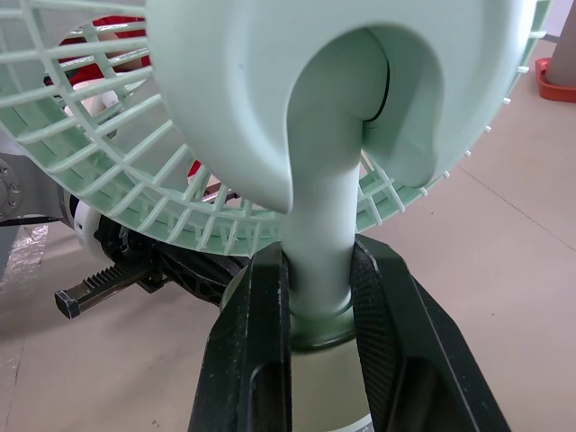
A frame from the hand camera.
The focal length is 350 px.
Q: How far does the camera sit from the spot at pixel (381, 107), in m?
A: 0.06 meters
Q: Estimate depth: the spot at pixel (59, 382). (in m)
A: 0.20 meters
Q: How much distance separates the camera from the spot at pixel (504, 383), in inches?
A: 7 inches
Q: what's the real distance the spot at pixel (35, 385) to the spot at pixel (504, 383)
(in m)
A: 0.25 meters
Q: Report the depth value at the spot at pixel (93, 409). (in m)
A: 0.18 meters
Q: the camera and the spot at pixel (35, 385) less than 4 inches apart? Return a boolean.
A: false
